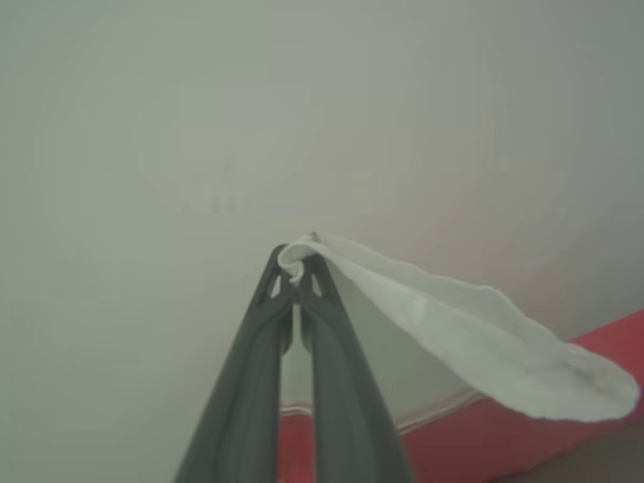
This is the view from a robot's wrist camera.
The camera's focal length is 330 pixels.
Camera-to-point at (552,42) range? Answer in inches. approx. 12.1 inches
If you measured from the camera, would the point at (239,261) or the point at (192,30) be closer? the point at (192,30)
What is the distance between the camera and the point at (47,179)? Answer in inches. approx. 10.0 inches
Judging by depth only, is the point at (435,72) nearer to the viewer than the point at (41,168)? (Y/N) N
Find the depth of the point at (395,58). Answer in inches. approx. 11.1 inches
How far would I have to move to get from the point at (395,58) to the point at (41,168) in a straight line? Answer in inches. approx. 12.2 inches
